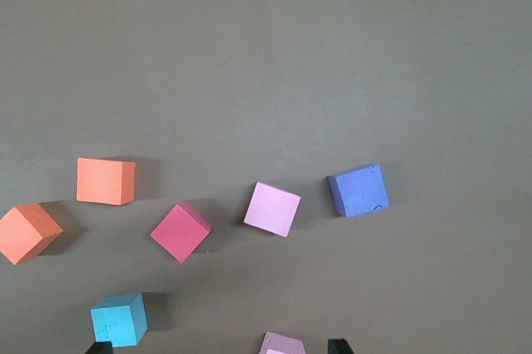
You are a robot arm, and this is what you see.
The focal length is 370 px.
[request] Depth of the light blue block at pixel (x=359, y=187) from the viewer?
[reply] approximately 48.8 cm
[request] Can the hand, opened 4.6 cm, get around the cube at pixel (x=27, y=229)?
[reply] no
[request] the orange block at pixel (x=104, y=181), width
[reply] approximately 7.6 cm
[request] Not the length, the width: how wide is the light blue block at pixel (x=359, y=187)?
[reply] approximately 6.8 cm
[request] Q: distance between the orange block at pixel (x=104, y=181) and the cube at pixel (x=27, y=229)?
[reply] approximately 13.2 cm
